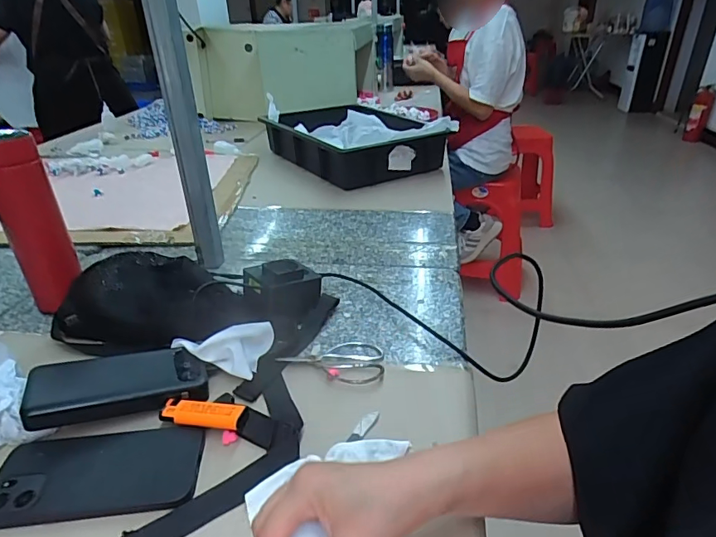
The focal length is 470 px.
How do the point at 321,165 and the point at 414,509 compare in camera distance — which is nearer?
the point at 414,509

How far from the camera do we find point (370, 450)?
394 millimetres

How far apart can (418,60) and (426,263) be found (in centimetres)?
134.4

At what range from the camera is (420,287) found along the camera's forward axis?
66.3 cm

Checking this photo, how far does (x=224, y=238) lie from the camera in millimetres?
860

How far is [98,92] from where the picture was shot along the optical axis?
218.2cm

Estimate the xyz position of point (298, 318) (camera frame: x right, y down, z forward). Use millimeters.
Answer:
(-73, 62, 581)

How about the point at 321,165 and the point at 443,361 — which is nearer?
the point at 443,361

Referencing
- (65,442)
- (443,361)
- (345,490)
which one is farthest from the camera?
(443,361)

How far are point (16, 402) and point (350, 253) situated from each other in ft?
1.587

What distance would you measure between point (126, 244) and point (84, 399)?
0.464m

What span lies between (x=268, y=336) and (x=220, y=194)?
615mm

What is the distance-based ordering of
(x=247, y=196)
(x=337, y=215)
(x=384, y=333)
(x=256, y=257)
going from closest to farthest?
(x=384, y=333) → (x=256, y=257) → (x=337, y=215) → (x=247, y=196)

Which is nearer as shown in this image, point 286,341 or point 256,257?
point 286,341

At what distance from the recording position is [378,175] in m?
1.066

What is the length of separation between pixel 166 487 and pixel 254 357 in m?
0.152

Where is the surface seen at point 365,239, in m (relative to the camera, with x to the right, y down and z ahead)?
(0.014, -0.051, 0.825)

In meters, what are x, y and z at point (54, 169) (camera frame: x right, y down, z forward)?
(-0.754, -0.245, 1.195)

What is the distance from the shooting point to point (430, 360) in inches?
20.36

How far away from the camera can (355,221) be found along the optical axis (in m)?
0.897

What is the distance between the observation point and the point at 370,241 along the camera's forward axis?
816mm

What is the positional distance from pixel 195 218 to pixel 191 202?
0.023m

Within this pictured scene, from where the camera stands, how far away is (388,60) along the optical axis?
235.1 cm
